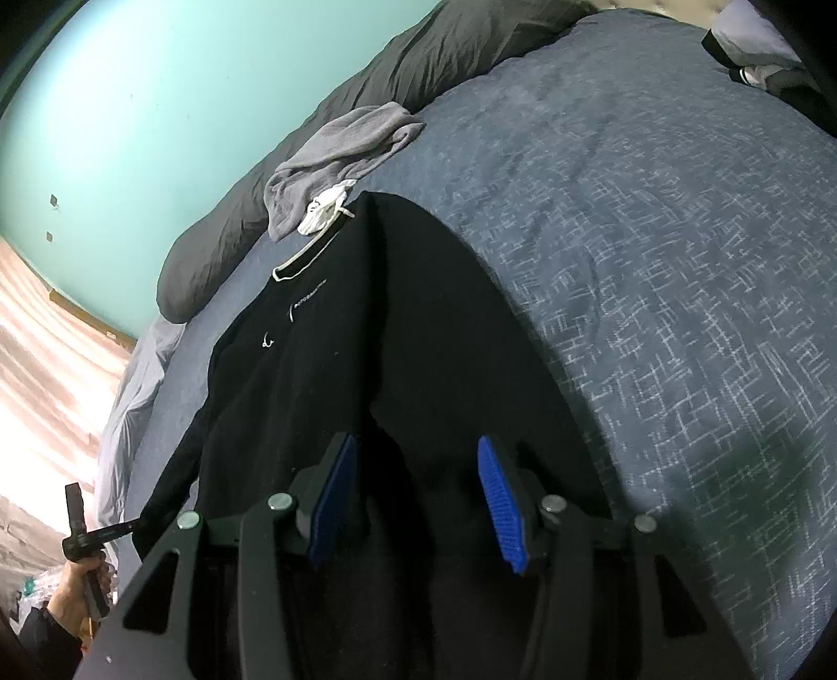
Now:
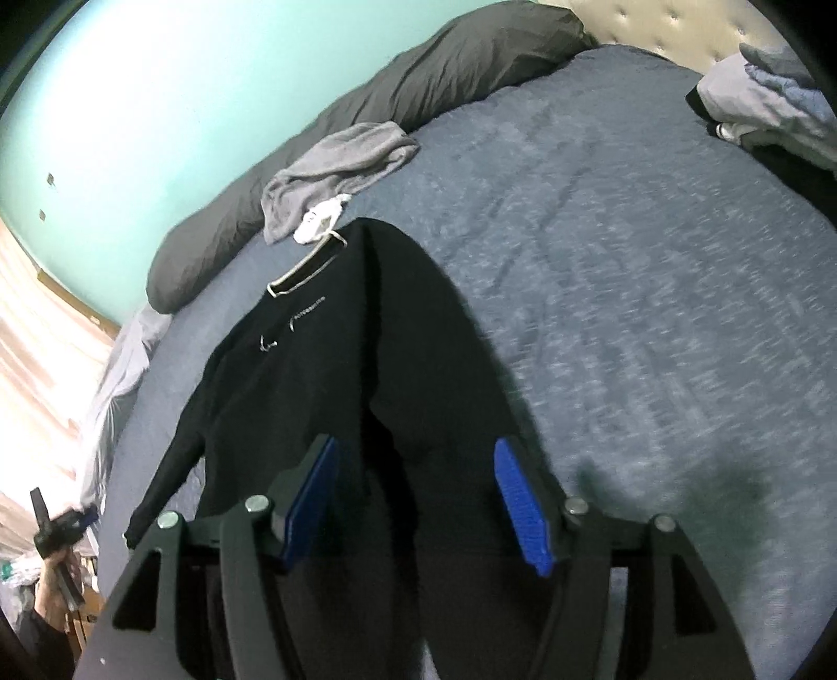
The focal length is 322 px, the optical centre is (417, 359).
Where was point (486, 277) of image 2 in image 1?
[513, 239]
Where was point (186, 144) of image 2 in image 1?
[185, 151]
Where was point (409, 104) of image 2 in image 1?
[410, 84]
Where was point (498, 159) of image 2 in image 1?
[511, 120]
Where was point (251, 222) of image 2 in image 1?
[255, 221]
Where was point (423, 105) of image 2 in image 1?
[425, 84]
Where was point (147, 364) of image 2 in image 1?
[162, 376]
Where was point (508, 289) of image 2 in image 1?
[542, 249]
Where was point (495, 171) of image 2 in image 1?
[509, 131]
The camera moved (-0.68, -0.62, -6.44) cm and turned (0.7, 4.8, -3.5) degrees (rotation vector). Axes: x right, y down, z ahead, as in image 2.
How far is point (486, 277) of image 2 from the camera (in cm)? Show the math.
Match in image 1: (513, 239)
Lens distortion: too large to triangulate
Depth ≈ 29.8 cm
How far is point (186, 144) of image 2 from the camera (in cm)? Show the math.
Match in image 1: (185, 151)
Lens distortion: too large to triangulate
Depth ≈ 79.6 cm
